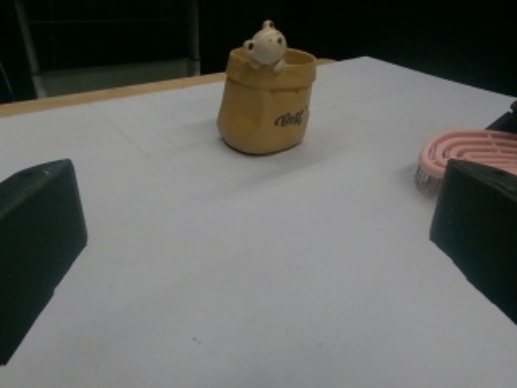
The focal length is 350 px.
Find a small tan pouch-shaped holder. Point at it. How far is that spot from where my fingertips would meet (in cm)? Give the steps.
Where the fingertips would meet: at (256, 179), depth ~ 10.8 cm
Small tan pouch-shaped holder: at (262, 117), depth ~ 29.0 cm
Forward = object depth - fingertip depth = 29.0 - 10.8 = 18.2 cm
Right of the fingertips ~ 1.3 cm
Down from the fingertips ~ -5.9 cm
Total distance = sqrt(forward**2 + right**2 + down**2) = sqrt(18.2**2 + 1.3**2 + (-5.9)**2) = 19.2 cm
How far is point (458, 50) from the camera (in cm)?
105.8
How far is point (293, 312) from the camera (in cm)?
17.5
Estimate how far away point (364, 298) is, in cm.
18.6
